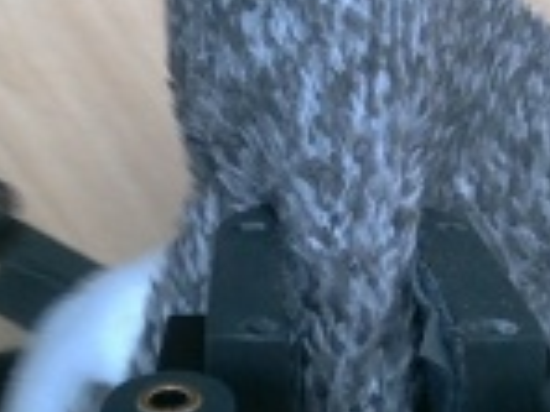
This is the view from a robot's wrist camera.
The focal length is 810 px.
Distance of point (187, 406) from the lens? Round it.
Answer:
0.07 m.
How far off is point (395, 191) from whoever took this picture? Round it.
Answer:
0.09 m.
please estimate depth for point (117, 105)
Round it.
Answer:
0.27 m.
